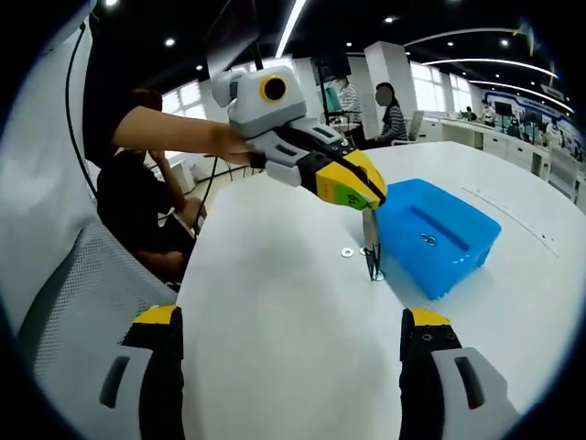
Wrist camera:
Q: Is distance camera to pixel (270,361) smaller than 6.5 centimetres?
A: No
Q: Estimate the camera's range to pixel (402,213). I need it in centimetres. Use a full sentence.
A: The z-distance from the camera to pixel (402,213) is 27 centimetres.
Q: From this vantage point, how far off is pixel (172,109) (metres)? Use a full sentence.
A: The estimated depth of pixel (172,109) from the camera is 3.25 metres.
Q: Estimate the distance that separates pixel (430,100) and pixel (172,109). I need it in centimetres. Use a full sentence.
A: Taking depth into account, pixel (430,100) and pixel (172,109) are 652 centimetres apart.
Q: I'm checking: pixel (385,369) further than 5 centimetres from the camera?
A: Yes
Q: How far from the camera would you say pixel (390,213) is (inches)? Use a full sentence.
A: The estimated depth of pixel (390,213) from the camera is 11 inches.
